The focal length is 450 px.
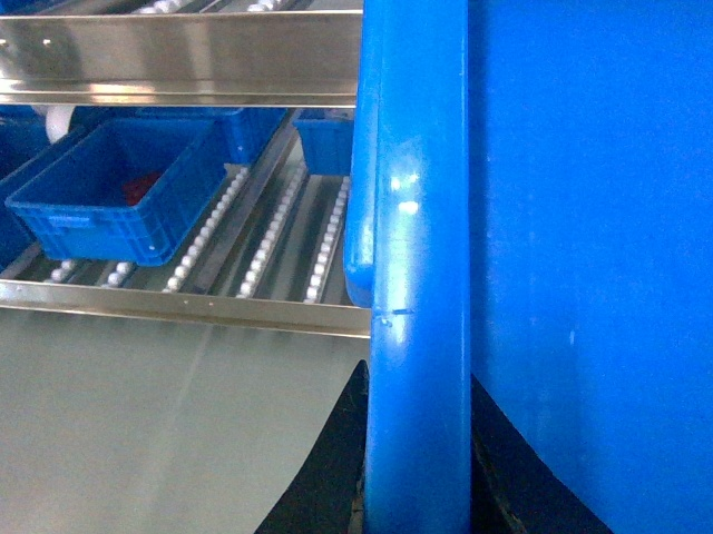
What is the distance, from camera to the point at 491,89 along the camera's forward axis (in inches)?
9.97

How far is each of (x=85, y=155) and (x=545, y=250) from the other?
1221 mm

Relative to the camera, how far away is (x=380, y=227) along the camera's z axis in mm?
73

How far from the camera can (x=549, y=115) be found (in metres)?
0.25

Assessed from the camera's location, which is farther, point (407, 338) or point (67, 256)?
point (67, 256)

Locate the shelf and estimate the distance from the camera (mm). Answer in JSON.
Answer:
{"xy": [178, 306], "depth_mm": 1087}

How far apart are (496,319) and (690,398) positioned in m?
0.09

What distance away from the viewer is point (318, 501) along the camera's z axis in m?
0.06

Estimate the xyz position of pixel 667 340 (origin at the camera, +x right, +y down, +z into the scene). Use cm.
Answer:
(14.7, 3.1, 21.8)

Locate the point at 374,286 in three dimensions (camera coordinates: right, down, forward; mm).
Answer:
(1, 1, 71)

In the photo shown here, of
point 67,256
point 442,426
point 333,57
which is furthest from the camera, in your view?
point 67,256

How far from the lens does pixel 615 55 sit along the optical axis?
0.25 m

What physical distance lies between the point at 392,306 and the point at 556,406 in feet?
0.55

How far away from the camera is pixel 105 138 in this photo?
1.17m

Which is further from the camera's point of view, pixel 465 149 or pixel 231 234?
pixel 231 234

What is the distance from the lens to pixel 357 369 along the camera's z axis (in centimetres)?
8.5

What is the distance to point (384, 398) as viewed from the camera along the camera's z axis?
67 mm

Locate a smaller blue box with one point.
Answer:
(111, 189)

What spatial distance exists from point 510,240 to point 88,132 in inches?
51.12
